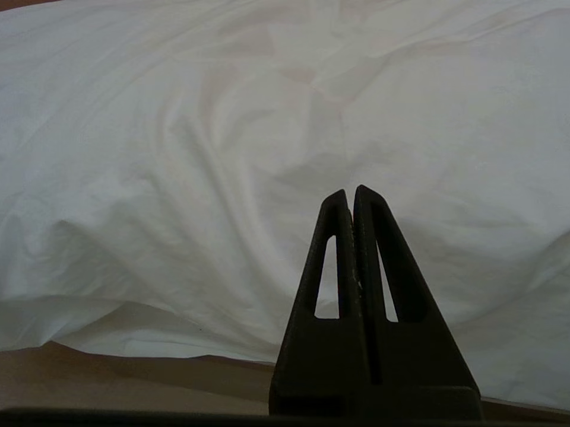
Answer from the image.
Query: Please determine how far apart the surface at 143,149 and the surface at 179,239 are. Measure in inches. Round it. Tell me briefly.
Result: distance from the surface at 143,149 to the surface at 179,239 is roughly 3 in
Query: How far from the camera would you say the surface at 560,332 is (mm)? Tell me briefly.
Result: The distance from the camera to the surface at 560,332 is 338 mm.
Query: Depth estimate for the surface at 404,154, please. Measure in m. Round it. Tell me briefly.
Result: The distance from the camera to the surface at 404,154 is 0.27 m.
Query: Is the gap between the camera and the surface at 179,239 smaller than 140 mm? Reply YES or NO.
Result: NO
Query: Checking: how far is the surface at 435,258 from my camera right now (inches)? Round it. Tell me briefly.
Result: In camera coordinates, the surface at 435,258 has a depth of 10 in.
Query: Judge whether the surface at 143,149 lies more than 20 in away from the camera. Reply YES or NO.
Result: NO
